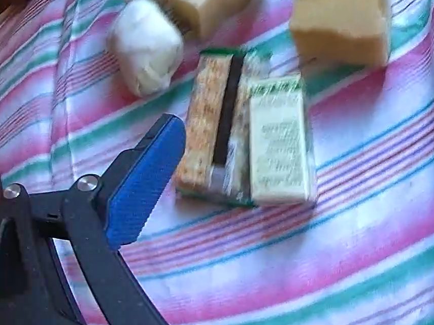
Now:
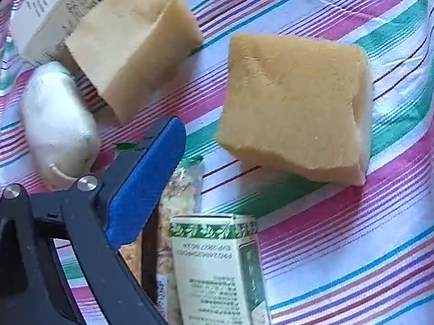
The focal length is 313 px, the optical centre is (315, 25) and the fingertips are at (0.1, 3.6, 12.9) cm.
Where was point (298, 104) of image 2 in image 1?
[344, 3]
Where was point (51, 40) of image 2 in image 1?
out of view
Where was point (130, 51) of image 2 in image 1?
out of view
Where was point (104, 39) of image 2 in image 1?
out of view
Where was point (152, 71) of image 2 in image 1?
out of view
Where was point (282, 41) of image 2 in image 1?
out of view
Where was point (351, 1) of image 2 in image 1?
out of view
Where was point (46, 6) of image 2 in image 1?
out of view
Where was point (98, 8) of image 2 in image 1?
out of view
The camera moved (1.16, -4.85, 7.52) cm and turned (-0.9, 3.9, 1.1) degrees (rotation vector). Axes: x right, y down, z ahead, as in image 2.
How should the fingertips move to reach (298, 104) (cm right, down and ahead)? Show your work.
In image 1: (344, 3)
Lens distortion: small
With the camera's turn undone = (344, 3) rotated by (0.9, -3.9, -1.1) degrees = (322, -2)
Parallax in y = -2 - 104 = -106 px
Pixels from centre = -2 - 25 = -27 px
Depth = (focal length * move down - pixels from centre * move ahead) / parallax = (313 * (-4.85) - (-27) * 7.52) / (-106) = (-1518.05 - (-203.04)) / (-106) = -1315.01 / (-106) = 12.4 cm
Right of the camera = (x - centre x) * depth / focal length = (298 - 315) * 12.4 / 313 = -0.7 cm
Down from the camera = (y - centre y) * depth / focal length = (104 - 25) * 12.4 / 313 = 3.1 cm
From the fingertips = (right, down, depth) - fingertips = (-0.7, 3.1, 12.4) - (0.1, 3.6, 12.9) = (-0.8, -0.5, -0.5) cm
Between the fingers? yes
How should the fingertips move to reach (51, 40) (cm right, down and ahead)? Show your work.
In image 1: out of view, so can't triangulate
Depth ≈ 15.3 cm
Right of the camera ≈ -17.6 cm
Down from the camera ≈ 1.0 cm
From the fingertips = (right, down, depth) - fingertips = (-17.6, 1.0, 15.3) - (0.1, 3.6, 12.9) = (-17.7, -2.6, 2.4) cm
Between the fingers? no
